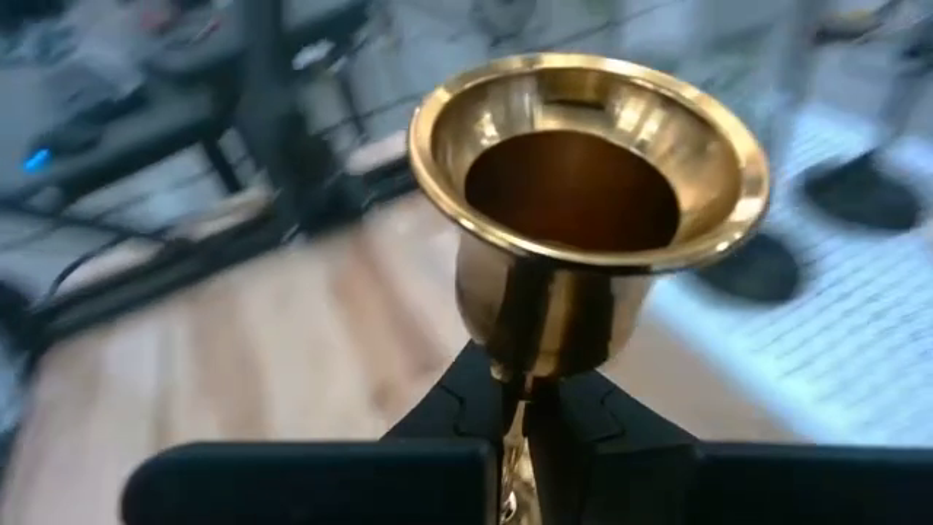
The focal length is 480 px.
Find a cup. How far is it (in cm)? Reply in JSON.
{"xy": [583, 162], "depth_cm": 8.4}
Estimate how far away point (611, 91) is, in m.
0.080
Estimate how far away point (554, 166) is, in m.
0.085
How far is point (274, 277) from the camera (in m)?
0.582
